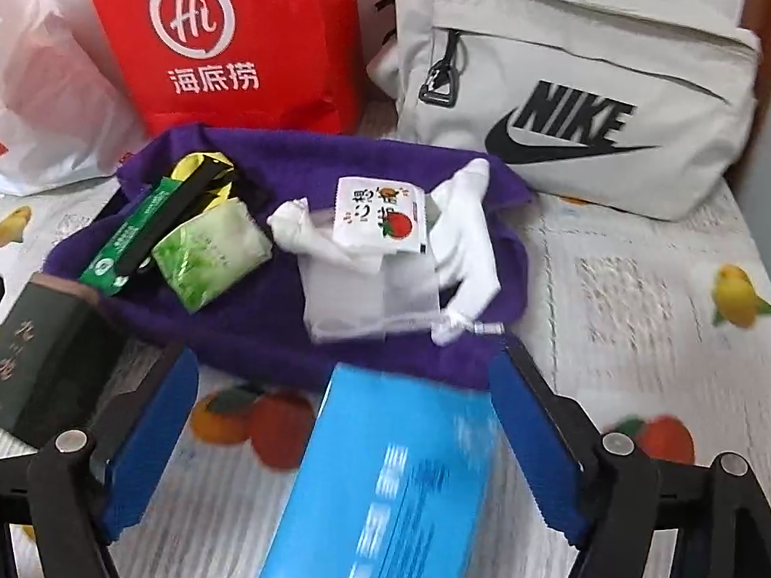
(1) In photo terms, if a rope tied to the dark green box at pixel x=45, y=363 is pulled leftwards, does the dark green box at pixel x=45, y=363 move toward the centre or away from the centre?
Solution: Away from the centre
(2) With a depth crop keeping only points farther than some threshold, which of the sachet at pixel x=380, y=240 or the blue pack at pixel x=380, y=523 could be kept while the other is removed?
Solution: The sachet
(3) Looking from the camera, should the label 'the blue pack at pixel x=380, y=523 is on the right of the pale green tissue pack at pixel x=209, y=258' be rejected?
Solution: No
